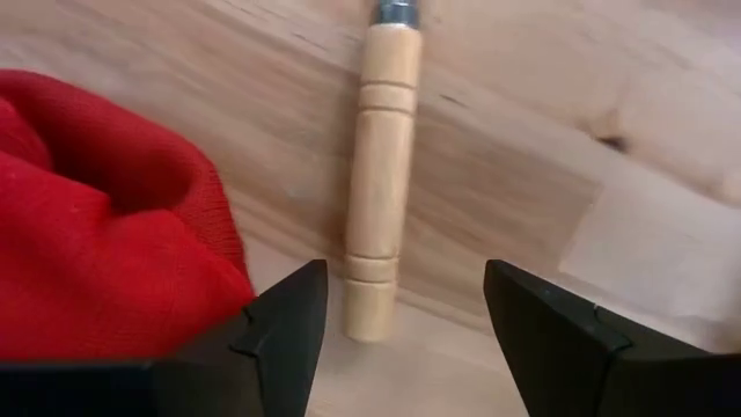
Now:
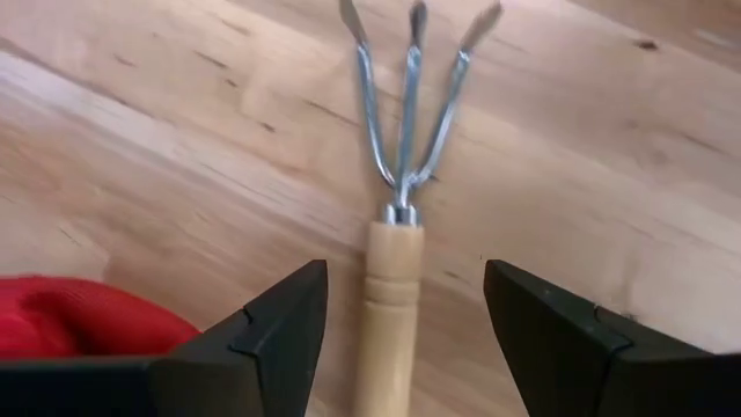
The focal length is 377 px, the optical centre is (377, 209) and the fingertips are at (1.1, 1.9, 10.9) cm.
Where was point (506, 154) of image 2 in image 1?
out of view
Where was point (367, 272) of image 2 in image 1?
[362, 83]
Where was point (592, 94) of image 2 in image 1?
out of view
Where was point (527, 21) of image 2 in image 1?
out of view
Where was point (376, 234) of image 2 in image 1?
[372, 40]
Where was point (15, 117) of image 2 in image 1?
out of view
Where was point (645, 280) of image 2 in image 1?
[636, 106]
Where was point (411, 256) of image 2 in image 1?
[408, 59]
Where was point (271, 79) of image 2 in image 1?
out of view
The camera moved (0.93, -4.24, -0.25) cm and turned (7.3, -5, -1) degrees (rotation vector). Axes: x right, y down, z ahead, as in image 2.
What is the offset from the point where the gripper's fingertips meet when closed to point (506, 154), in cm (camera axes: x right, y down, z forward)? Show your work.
Same point in image 1: out of view, so can't triangulate
Depth ≈ 12.6 cm
Right of the camera = (x − centre x) × depth ÷ focal length = (506 − 377) × 12.6 ÷ 377 = 4.3 cm
Down from the camera = (y − centre y) × depth ÷ focal length = (154 − 209) × 12.6 ÷ 377 = -1.8 cm
Offset = (right, down, depth) − fingertips = (4.3, -1.8, 12.6) − (1.1, 1.9, 10.9) = (3.2, -3.7, 1.7) cm
Between the fingers? no
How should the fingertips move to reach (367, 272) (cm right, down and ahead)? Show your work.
Same point in image 1: (362, 83)
Lens distortion: small
With the camera's turn undone = (362, 83) rotated by (-7.3, 5, 1) degrees = (397, 135)
Shift in y = 135 − 272 = -137 px
Pixels from centre = 135 − 209 = -74 px
Depth = (focal length × move down − pixels from centre × move ahead) ÷ shift = (377 × (-4.24) − (-74) × (-0.25)) ÷ (-137) = (-1598.48 − 18.5) ÷ (-137) = -1616.98 ÷ (-137) = 11.8 cm
Right of the camera = (x − centre x) × depth ÷ focal length = (367 − 377) × 11.8 ÷ 377 = -0.3 cm
Down from the camera = (y − centre y) × depth ÷ focal length = (272 − 209) × 11.8 ÷ 377 = 2.0 cm
Offset = (right, down, depth) − fingertips = (-0.3, 2.0, 11.8) − (1.1, 1.9, 10.9) = (-1.4, 0.1, 0.9) cm
Between the fingers? maybe
